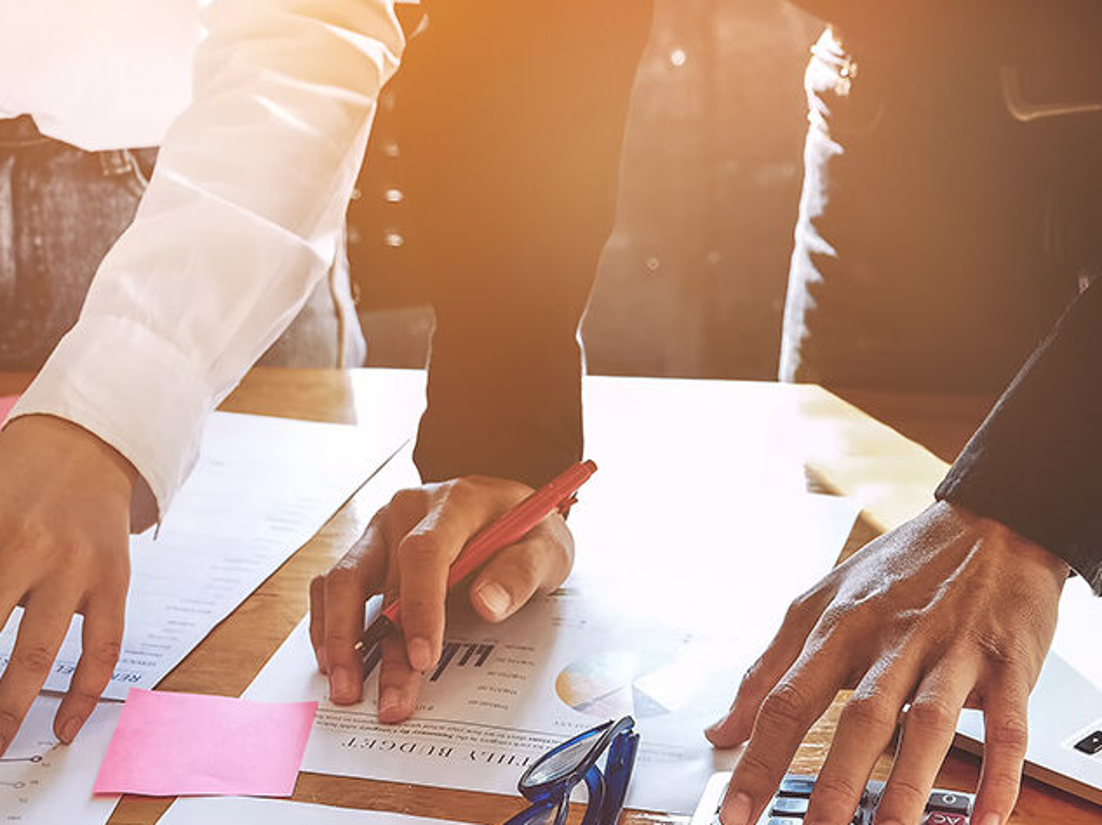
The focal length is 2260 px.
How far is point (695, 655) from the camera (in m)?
0.935
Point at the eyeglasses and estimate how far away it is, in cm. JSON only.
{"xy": [544, 820], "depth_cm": 80.9}
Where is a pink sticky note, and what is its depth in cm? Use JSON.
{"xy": [206, 745], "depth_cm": 87.5}
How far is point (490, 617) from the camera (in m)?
0.952
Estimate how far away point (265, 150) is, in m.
1.004
